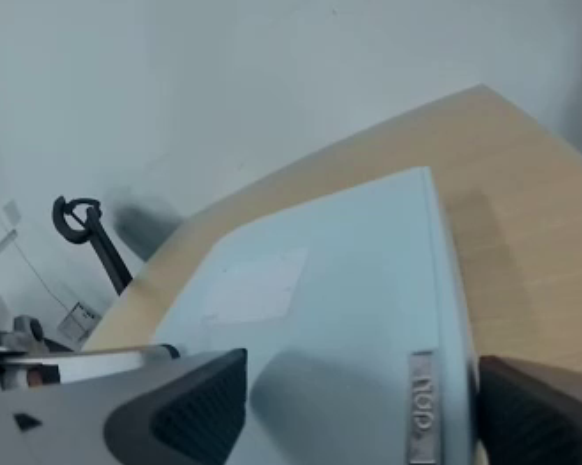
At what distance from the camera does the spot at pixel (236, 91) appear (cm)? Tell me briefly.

Estimated at 61.7 cm.

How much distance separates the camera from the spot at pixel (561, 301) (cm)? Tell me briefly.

Depth: 10.7 cm.

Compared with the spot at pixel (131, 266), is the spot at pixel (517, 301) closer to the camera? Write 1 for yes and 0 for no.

1

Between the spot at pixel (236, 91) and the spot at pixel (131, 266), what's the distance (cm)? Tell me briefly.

The distance is about 126.6 cm.

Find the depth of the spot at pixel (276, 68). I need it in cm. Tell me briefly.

Approximately 54.6 cm.

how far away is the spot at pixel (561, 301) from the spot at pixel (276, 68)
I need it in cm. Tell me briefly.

Around 63.4 cm, point to point.

